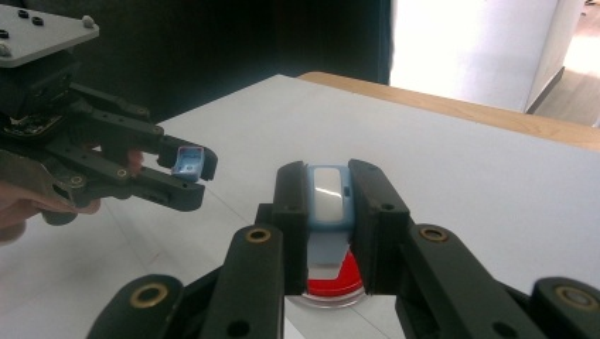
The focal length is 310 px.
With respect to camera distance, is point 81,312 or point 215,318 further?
point 81,312

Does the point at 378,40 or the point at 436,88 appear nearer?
the point at 378,40

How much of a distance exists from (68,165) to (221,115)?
345 mm

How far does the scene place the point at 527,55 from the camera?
1329 mm

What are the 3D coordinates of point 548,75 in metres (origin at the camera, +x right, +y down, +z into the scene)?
(1.287, -0.485, 1.578)

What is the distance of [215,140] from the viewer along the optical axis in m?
0.437

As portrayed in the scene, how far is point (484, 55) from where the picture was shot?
1426 mm

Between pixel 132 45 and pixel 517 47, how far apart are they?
1.557 metres

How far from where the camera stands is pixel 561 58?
1.693 m

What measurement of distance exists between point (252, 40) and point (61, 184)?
4.275 ft

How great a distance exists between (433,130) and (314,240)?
0.343 meters

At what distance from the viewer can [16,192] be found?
177 millimetres

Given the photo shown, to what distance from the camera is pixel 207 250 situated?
269 mm

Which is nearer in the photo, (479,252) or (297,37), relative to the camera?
(479,252)

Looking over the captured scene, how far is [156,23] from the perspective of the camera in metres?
1.070

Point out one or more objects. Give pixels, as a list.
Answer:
- dish (344, 278)

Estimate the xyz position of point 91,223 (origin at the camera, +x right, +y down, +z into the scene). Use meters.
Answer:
(-0.218, 0.058, 0.319)

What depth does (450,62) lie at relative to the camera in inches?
60.47
